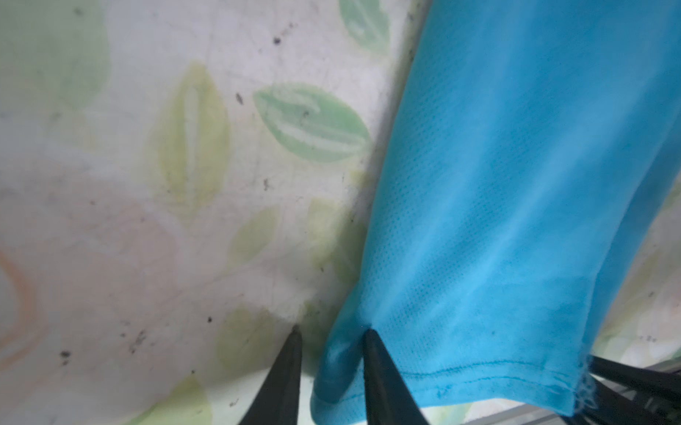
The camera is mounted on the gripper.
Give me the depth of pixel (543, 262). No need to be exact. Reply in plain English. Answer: Along the camera's viewing axis, pixel (543, 262) is 5 in out.
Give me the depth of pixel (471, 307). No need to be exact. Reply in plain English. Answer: Along the camera's viewing axis, pixel (471, 307) is 4 in out.
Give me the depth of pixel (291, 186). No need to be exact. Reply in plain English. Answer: Along the camera's viewing axis, pixel (291, 186) is 3 in out.
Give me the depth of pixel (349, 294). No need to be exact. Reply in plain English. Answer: Along the camera's viewing axis, pixel (349, 294) is 4 in out.
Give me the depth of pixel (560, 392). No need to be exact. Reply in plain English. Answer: Along the camera's viewing axis, pixel (560, 392) is 5 in out.
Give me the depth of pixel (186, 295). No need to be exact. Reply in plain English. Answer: Along the camera's viewing axis, pixel (186, 295) is 3 in out.
